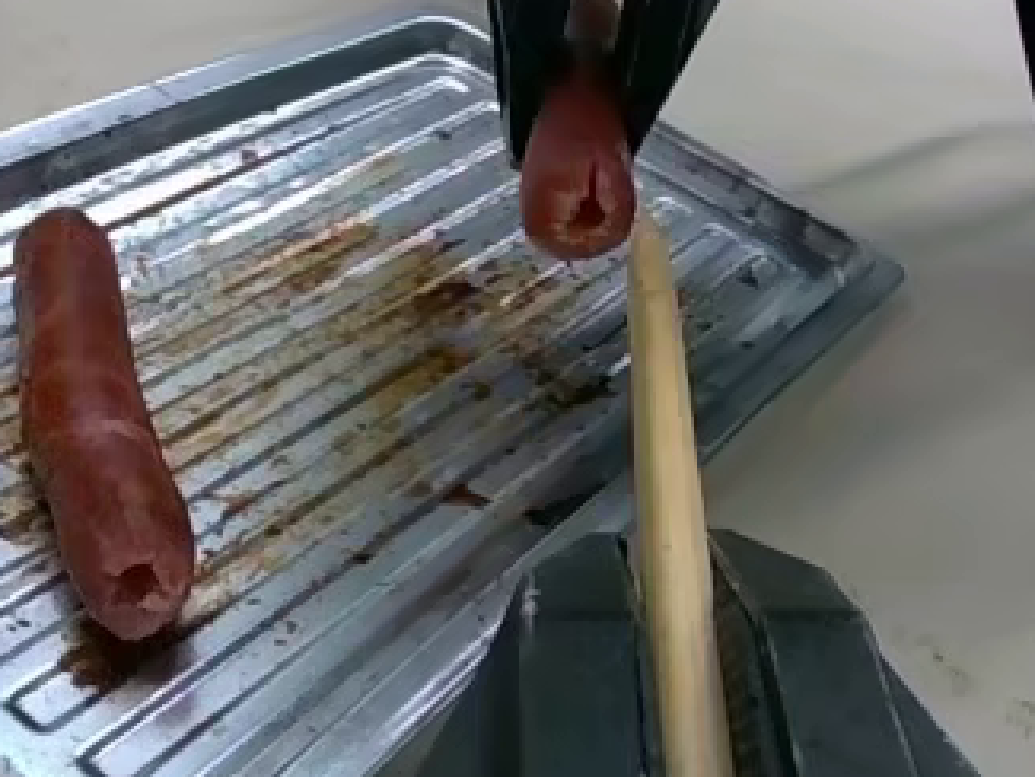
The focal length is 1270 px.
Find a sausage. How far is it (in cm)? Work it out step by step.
Location: (100, 463)
Edge pixels: (25, 445), (145, 410)
Size in pixels = sqrt((145 - 25)^2 + (445 - 410)^2) = 125 px
Physical size: about 1.7 cm
Depth = focal length * physical size / size in pixels = 1270 * 1.7 / 125 = 17.3 cm
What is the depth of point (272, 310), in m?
0.232
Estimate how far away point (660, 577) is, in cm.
9.1
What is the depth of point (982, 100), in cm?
41.6
